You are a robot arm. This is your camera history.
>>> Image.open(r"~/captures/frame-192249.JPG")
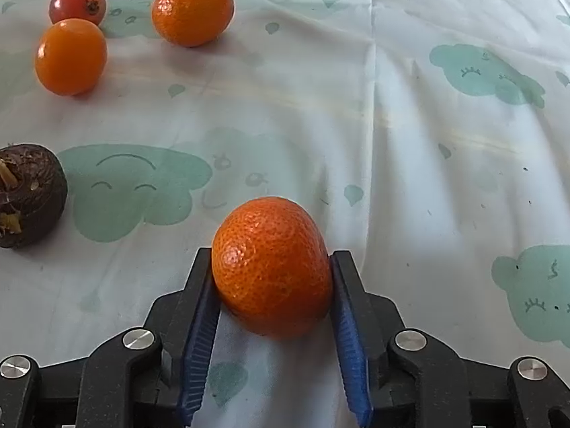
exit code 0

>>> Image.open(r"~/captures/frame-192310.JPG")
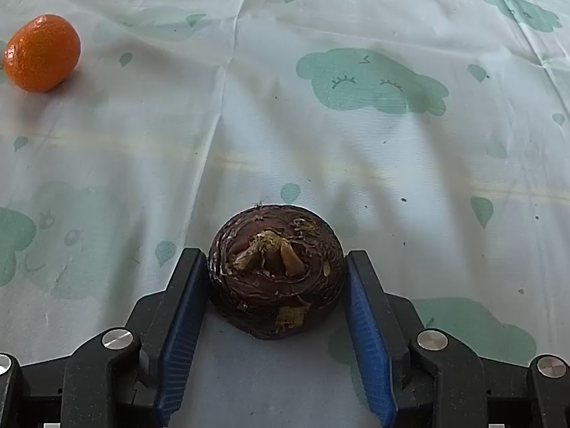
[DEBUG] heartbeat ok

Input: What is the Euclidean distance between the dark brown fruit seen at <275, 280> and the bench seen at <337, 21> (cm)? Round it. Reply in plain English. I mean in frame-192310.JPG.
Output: Straight line: 16 cm.
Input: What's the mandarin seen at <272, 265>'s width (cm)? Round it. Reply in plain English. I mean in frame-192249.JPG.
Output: Around 3 cm across.
